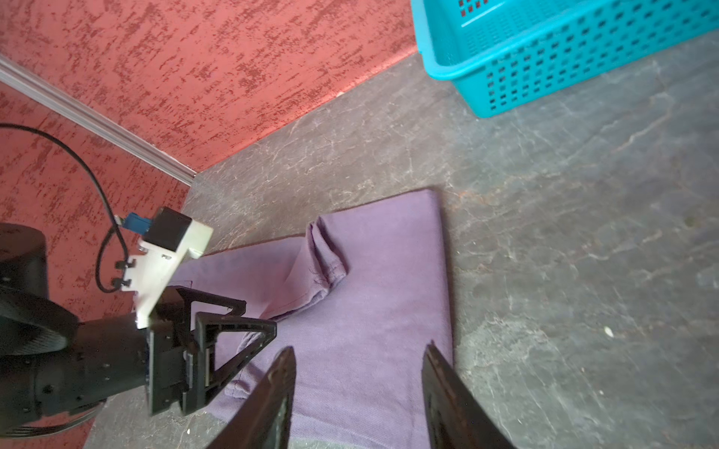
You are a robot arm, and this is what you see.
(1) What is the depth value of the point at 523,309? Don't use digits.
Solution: Twenty-two centimetres
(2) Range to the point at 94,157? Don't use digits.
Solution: Sixty-four centimetres
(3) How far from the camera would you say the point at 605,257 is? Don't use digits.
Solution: Twenty-one centimetres
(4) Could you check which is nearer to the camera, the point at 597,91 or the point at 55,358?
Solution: The point at 55,358
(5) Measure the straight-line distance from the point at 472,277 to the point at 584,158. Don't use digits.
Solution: Fifteen centimetres
